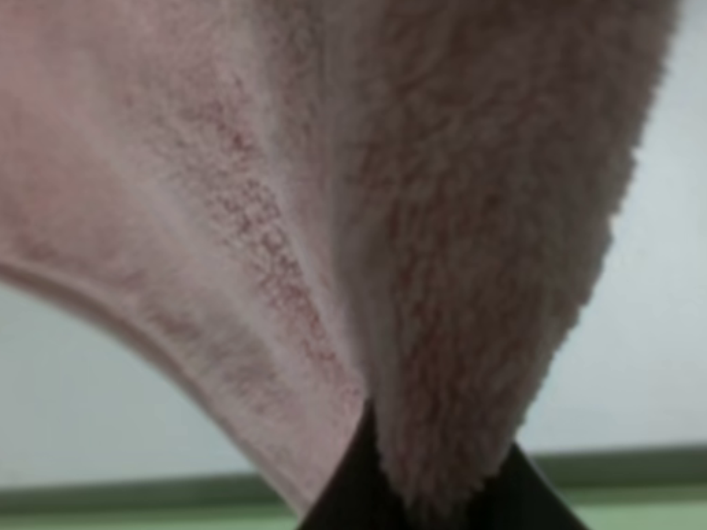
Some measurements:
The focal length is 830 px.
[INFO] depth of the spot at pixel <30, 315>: 0.282 m
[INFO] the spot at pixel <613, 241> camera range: 0.199 m
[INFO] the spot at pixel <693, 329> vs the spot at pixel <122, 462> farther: the spot at pixel <122, 462>
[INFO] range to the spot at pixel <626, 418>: 0.226 m
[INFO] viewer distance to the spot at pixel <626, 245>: 0.201 m
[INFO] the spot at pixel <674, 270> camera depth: 0.200 m
